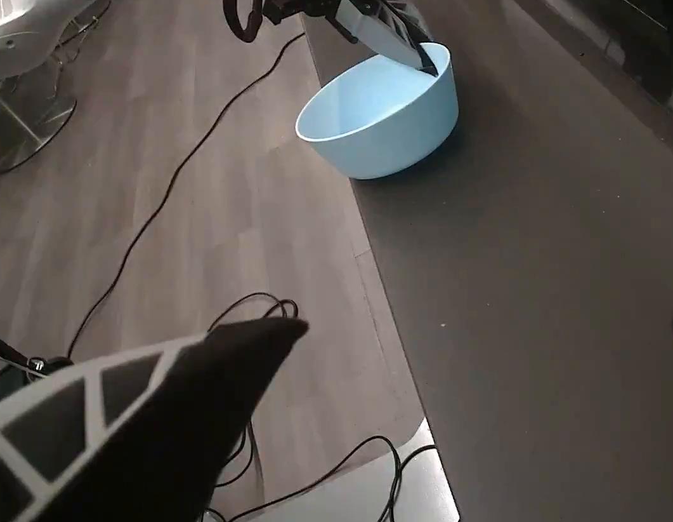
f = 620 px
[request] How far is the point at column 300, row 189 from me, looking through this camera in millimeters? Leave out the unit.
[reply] 1954
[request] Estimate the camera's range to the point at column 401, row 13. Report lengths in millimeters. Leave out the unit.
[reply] 439
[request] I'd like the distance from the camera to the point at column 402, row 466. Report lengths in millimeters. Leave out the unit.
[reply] 1171
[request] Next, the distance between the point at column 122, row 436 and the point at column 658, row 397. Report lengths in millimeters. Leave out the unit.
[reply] 248
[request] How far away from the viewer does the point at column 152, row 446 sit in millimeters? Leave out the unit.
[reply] 86
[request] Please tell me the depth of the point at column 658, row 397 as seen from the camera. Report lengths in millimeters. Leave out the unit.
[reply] 260
